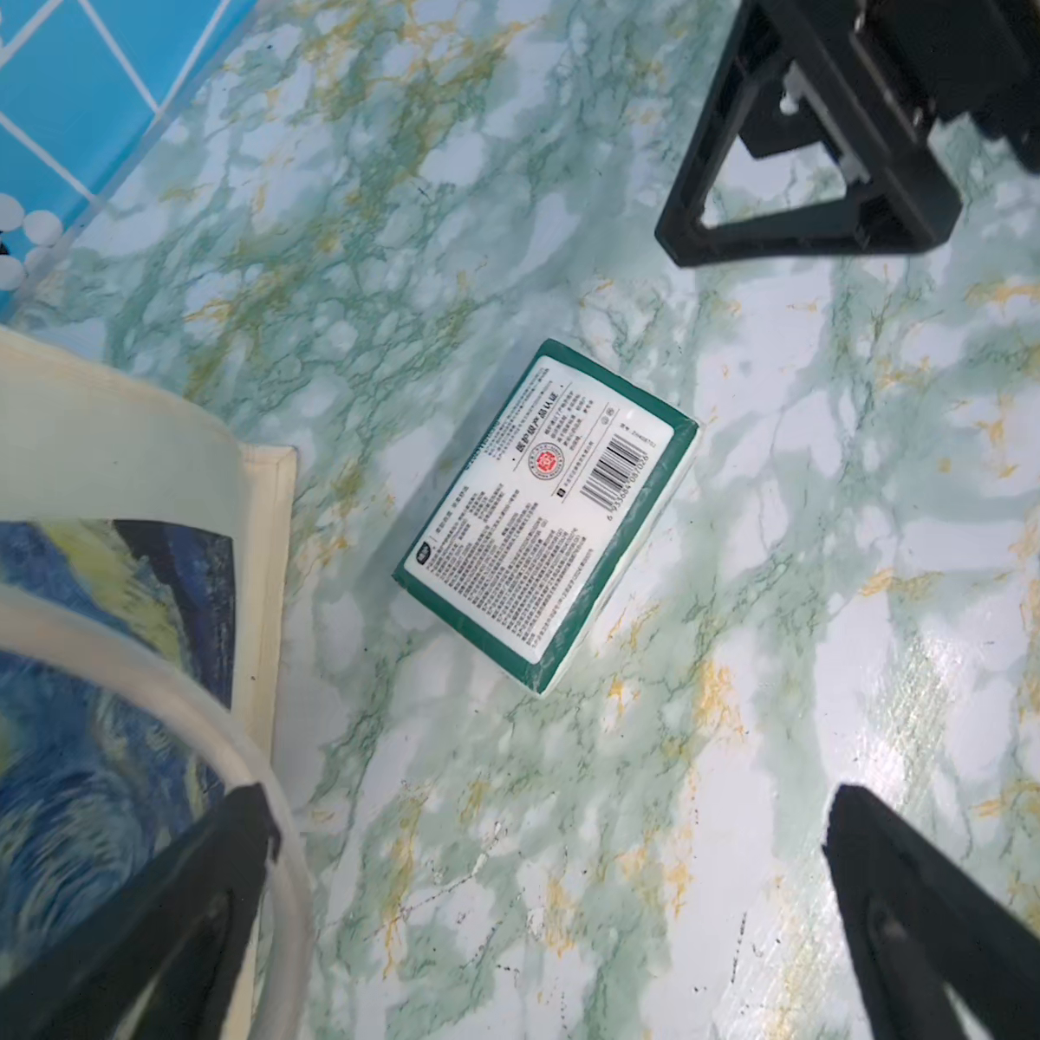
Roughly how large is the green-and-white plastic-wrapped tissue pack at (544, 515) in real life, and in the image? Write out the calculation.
True size ≈ 13.5 cm
Opposite edges: (467, 638), (628, 383)
Size in the image = √((628 - 467)² + (638 - 383)²) = 302 px
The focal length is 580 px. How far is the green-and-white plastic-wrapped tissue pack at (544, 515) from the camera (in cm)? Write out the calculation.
Depth = focal length · true size / size in the image = 580 · 13.5 / 302 = 25.9 cm
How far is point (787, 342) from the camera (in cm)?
33.7
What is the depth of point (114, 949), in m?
0.06
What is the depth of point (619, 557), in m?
0.27
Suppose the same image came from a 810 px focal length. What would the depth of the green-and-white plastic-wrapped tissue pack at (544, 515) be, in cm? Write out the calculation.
Depth = focal length · true size / size in the image = 810 · 13.5 / 302 = 36.2 cm
